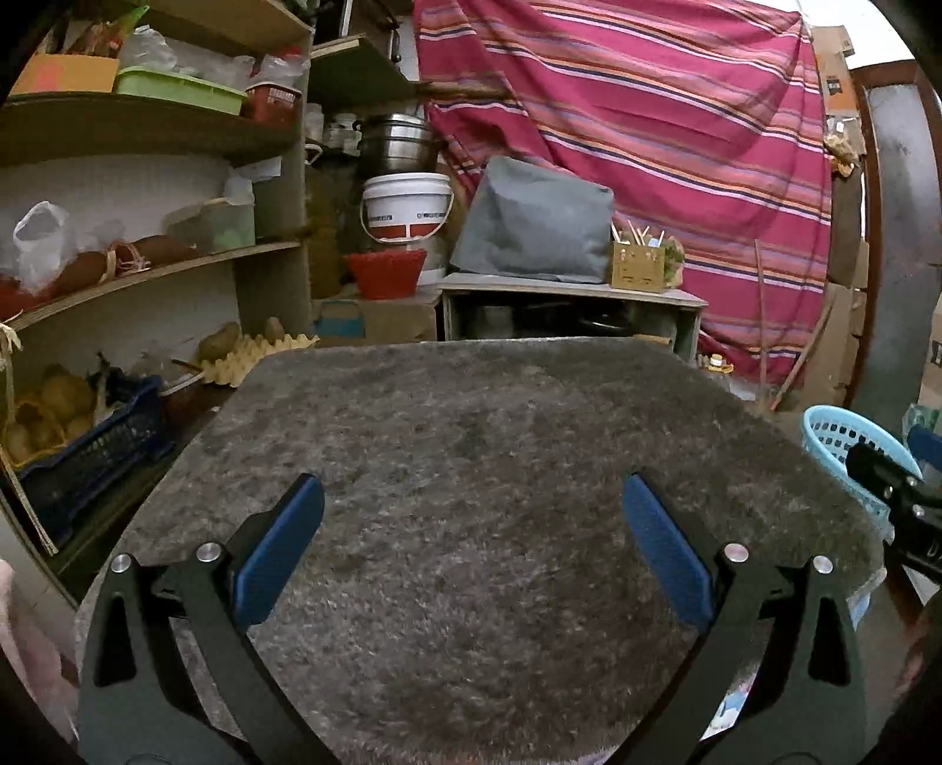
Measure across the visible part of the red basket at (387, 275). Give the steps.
True size ≈ 18.4 cm
Opposite edges: (355, 278), (421, 270)
Size in pixels = √((421 - 355)² + (278 - 270)²) = 66 px
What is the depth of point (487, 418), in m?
0.409
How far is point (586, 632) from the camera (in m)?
0.165
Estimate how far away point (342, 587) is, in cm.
19.9
